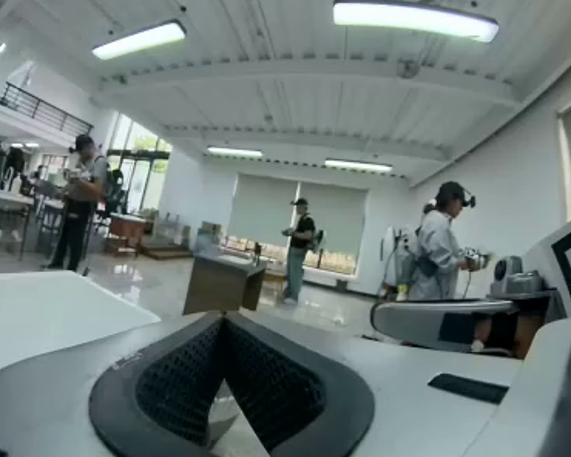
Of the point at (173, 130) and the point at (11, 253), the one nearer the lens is the point at (11, 253).
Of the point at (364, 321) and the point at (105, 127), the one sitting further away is the point at (105, 127).
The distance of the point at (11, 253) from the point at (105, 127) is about 4.04 m.
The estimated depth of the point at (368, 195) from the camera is 5.93 m.
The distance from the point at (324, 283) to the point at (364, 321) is 2.27 m.
